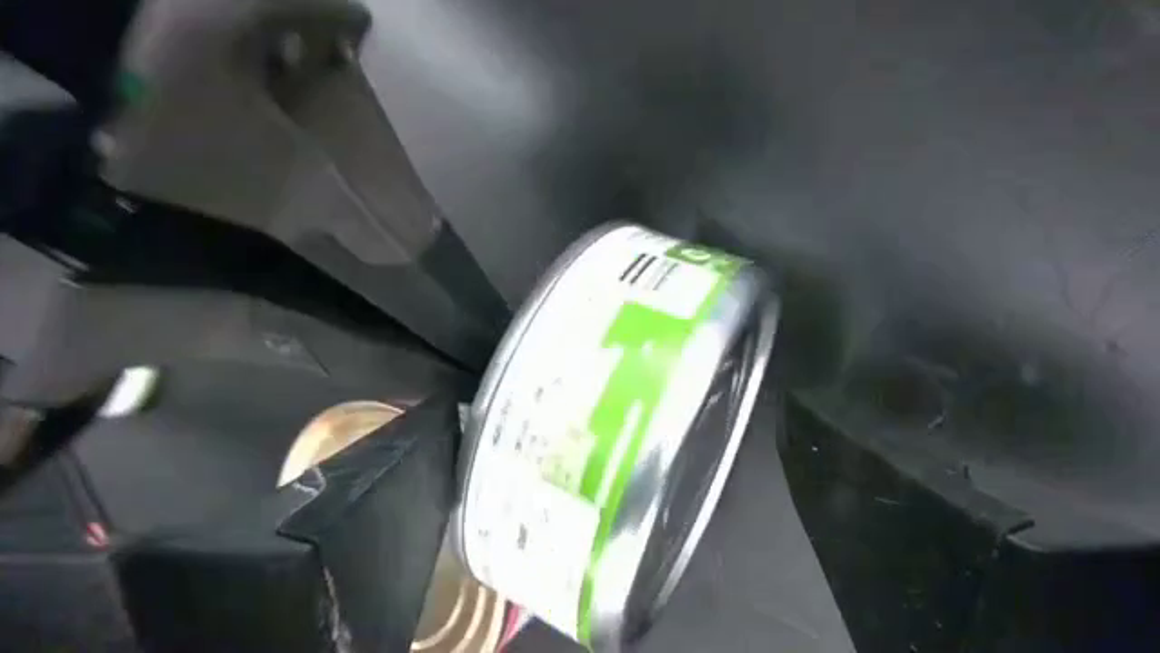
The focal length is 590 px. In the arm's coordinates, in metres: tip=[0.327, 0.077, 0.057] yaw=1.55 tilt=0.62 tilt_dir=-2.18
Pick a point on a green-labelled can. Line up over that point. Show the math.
Green-labelled can: at (617, 436)
Where the gripper would land: (634, 424)
Gap right in the picture ≈ 0.002 m
Gap up in the picture ≈ 0.000 m
Picture right, in the arm's axes = (cos(yaw), sin(yaw)) = (cos(1.55), sin(1.55)) = (0.021, 1.000)
Picture up, in the arm's axes = (-sin(yaw), cos(yaw)) = (-1.000, 0.021)
Move = gap right · picture right + gap up · picture up = 0.002 · (0.021, 1.000) + 0.000 · (-1.000, 0.021) = (0.000, 0.002) m
Target = tip + move = (0.327, 0.077) + (0.000, 0.002) = (0.327, 0.079) m
Distance to move = √(0.000² + 0.002²) = 0.002 m
Lined up before the move (within 0.02 m)? 0.002 < 0.02, so yes
